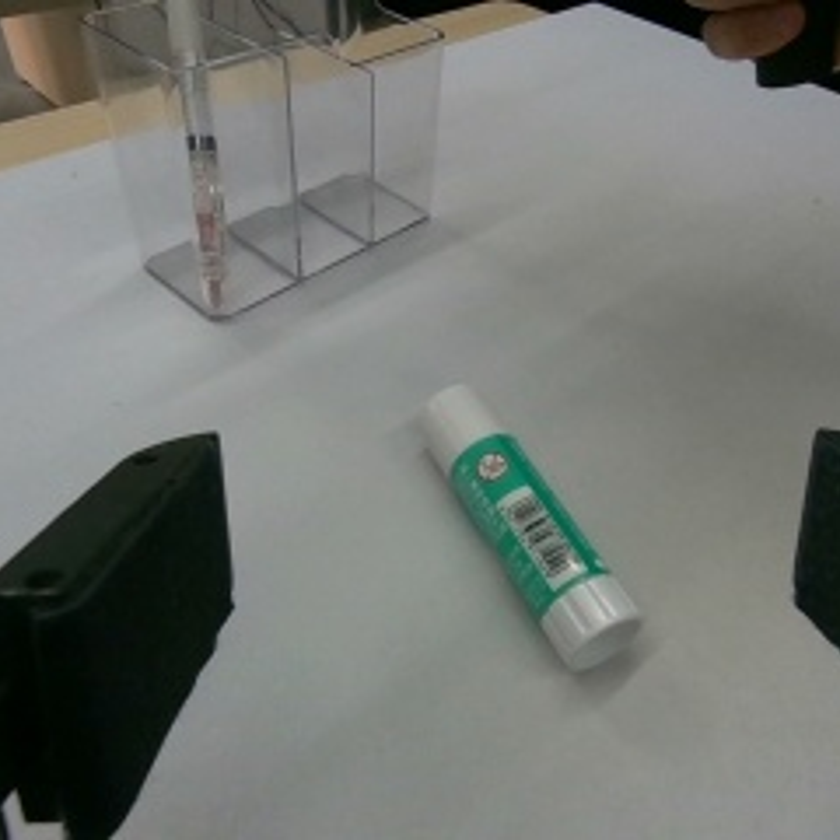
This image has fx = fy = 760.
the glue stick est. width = 2 centimeters
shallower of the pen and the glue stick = The glue stick
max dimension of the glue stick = 10 centimeters
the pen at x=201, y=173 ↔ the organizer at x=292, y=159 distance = 3 centimeters
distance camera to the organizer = 28 centimeters
